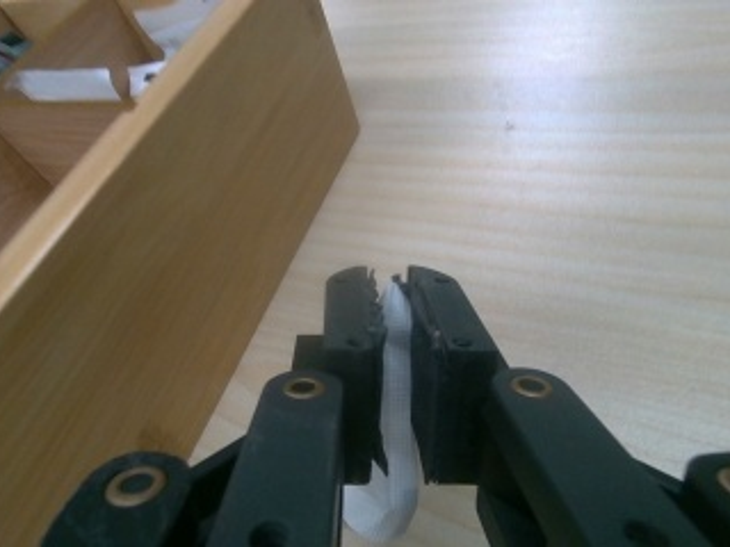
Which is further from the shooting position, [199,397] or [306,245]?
[306,245]

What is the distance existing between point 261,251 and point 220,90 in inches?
2.00

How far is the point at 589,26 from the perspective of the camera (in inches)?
8.39

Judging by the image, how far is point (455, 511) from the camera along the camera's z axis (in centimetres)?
12.0

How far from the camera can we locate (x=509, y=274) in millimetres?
153

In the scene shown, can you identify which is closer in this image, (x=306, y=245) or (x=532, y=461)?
(x=532, y=461)

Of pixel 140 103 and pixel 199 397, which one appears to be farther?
pixel 199 397

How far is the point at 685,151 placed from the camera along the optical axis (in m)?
0.164

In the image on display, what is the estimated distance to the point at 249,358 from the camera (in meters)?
0.158

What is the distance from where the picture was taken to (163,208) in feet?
0.391

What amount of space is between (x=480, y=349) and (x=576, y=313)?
8.0cm

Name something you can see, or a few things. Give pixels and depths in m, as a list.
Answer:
- white sachet [398, 386]: 0.089 m

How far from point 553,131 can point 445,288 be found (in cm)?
11.8

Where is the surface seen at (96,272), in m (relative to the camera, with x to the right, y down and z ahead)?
(-0.058, 0.000, 0.105)

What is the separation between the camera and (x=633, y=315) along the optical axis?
13.7 cm

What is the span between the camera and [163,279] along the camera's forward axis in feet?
0.403

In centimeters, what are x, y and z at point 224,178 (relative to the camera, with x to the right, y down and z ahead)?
(-3.9, -2.7, 13.7)
